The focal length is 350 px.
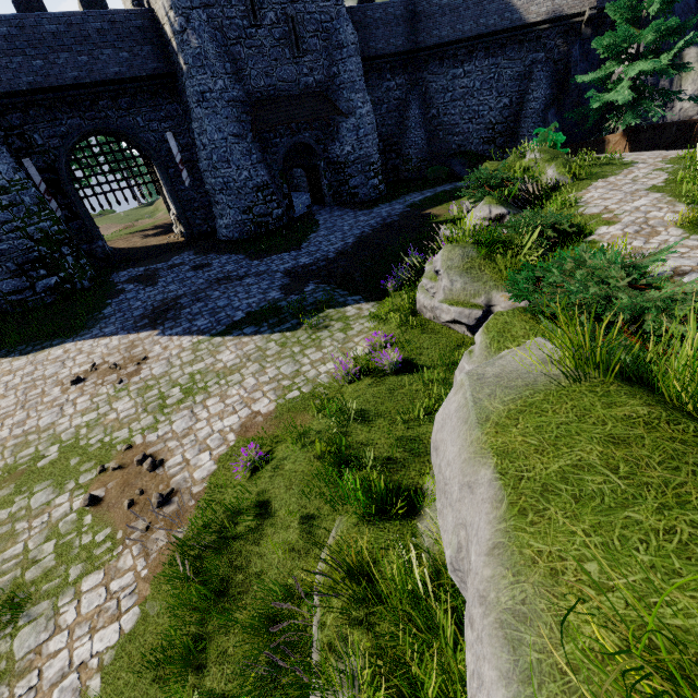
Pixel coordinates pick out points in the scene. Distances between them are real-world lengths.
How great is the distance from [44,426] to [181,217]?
57.4 ft

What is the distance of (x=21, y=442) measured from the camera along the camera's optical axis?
8320 mm

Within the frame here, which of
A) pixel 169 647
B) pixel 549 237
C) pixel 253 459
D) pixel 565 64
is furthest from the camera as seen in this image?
pixel 565 64

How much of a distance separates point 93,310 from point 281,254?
8.72 meters

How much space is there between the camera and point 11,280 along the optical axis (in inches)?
633

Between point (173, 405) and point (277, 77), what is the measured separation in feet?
65.2

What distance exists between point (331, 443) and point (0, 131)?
75.5 feet

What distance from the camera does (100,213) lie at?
49.4 m

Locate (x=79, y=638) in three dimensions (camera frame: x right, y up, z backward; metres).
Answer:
(-3.71, -3.98, -4.80)

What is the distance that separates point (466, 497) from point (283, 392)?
20.2 feet

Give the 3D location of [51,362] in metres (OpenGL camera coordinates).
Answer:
(-9.61, -0.44, -11.29)

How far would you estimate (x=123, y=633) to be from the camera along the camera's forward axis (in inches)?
188

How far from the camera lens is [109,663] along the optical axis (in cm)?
452

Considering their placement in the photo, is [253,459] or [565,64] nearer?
[253,459]

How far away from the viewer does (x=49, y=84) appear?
16.7 metres

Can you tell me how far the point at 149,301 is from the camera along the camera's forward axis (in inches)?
589

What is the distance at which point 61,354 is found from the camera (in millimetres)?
11641

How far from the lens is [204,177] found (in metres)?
20.6

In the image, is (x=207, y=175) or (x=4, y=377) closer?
(x=4, y=377)

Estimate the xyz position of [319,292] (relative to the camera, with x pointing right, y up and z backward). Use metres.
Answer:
(-1.08, 2.02, -12.55)

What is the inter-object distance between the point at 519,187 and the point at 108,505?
13765 mm

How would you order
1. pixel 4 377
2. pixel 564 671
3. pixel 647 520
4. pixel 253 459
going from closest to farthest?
pixel 564 671
pixel 647 520
pixel 253 459
pixel 4 377
